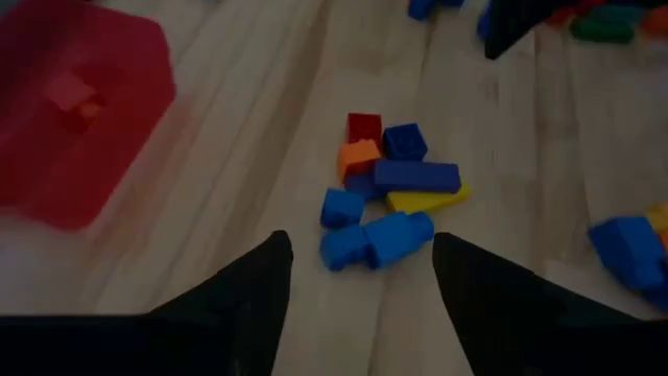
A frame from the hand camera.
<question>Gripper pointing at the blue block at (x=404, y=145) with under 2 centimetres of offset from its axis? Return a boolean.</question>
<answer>false</answer>
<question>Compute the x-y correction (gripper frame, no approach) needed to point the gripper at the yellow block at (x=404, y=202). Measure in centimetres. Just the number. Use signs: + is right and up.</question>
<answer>[+4.8, -5.4]</answer>
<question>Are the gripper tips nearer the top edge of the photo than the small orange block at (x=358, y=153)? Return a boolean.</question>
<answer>false</answer>
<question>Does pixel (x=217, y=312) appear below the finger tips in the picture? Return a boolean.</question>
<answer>true</answer>
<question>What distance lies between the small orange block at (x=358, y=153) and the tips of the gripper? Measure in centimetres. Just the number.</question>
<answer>19.2</answer>
